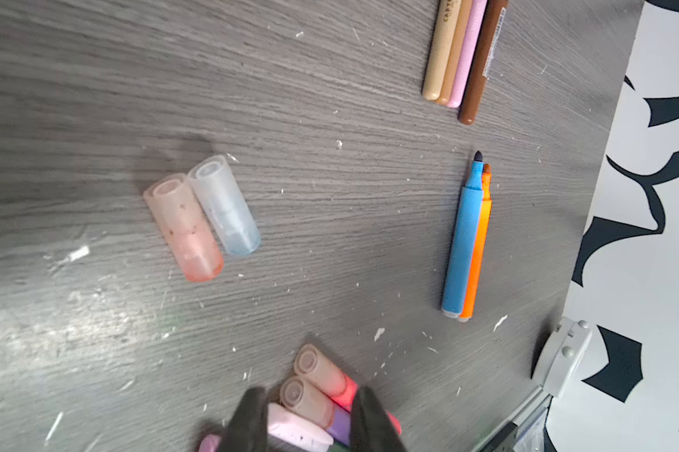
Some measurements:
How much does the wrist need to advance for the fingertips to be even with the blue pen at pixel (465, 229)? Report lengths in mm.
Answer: 185 millimeters
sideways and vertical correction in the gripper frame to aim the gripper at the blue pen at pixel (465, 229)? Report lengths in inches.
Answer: right 4.9 inches, then down 2.5 inches
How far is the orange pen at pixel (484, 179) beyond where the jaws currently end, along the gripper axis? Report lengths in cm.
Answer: 20.3 centimeters
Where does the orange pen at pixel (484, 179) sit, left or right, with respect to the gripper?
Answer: right
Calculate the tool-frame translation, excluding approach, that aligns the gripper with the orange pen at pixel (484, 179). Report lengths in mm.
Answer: right 139 millimeters, then down 34 millimeters
